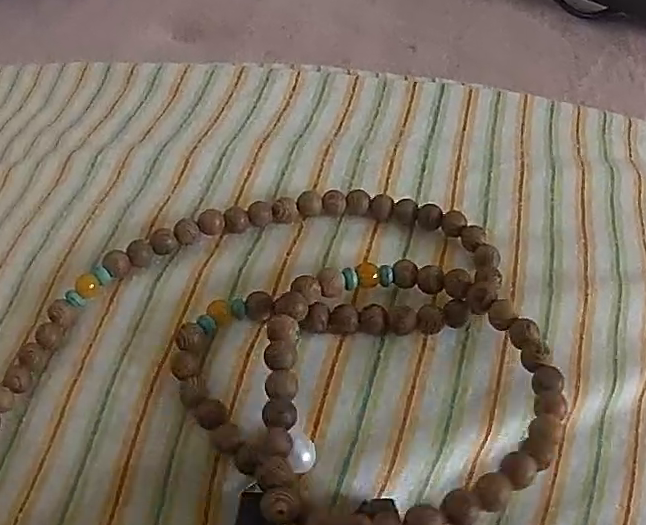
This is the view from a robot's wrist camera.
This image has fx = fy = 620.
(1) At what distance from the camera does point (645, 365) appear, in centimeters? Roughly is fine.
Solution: 13 centimeters
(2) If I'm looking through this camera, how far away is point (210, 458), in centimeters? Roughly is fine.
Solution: 12 centimeters
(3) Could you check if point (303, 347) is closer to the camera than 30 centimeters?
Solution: Yes
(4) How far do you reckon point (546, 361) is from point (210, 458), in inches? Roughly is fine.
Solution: 3 inches
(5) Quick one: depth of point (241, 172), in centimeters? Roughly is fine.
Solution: 17 centimeters
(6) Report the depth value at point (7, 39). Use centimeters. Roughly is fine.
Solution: 23 centimeters
